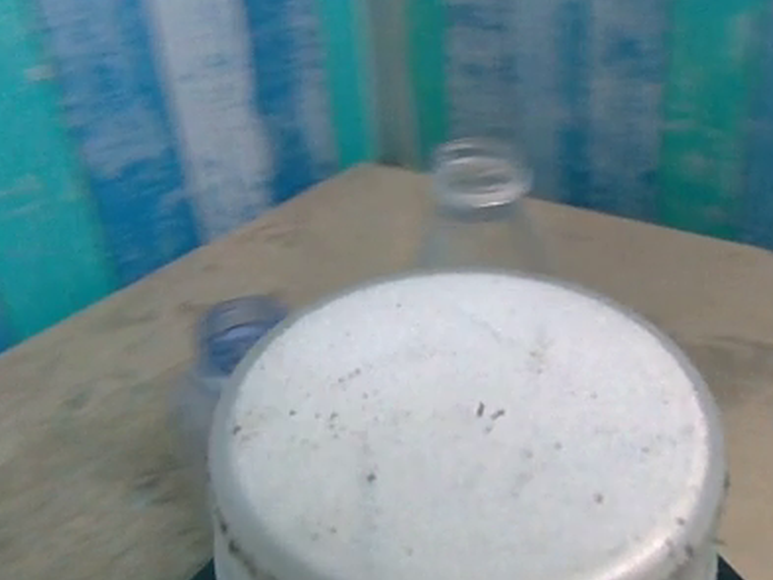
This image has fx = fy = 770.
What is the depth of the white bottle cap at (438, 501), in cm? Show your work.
True size ~ 3.6 cm
Endpoints: (213, 484), (717, 523)
Size in pixels = sqrt((717 - 213)**2 + (523 - 484)**2) = 506 px
Depth = focal length * true size / size in pixels = 770 * 3.6 / 506 = 5.5 cm
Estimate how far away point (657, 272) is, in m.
0.629
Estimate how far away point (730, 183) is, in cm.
71.2
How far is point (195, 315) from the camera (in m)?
0.594
